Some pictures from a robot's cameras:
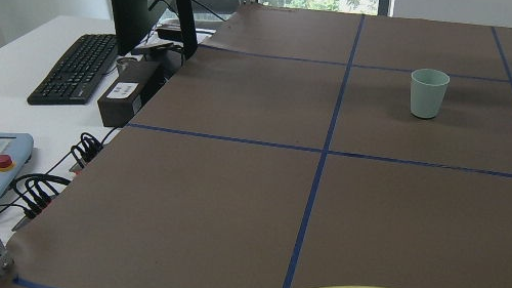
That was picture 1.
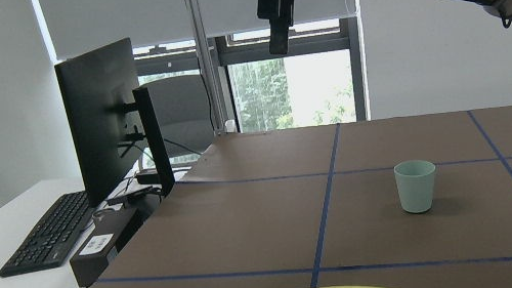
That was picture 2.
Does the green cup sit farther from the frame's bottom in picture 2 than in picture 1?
no
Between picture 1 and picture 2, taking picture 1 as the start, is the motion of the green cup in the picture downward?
yes
